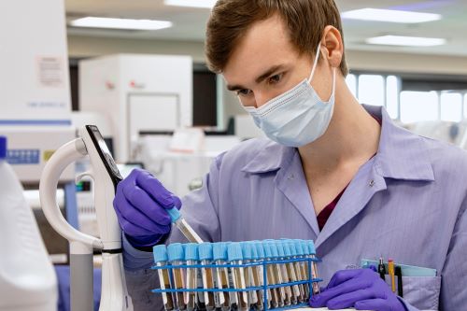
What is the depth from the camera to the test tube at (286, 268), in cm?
132.9
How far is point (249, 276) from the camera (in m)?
1.27
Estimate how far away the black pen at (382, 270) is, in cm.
158.6
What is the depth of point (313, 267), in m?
1.39
